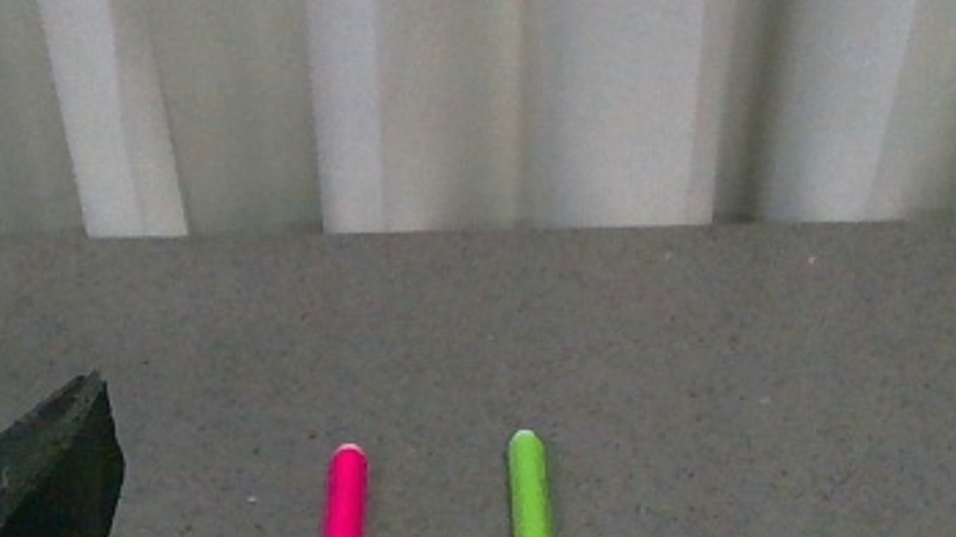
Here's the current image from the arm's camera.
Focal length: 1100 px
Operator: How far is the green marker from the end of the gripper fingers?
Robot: approx. 370 millimetres
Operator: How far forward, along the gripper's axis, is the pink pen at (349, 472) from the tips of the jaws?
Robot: approx. 268 millimetres
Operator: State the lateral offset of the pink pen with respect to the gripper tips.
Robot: left: 55 millimetres
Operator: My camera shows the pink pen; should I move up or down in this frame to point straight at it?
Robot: down
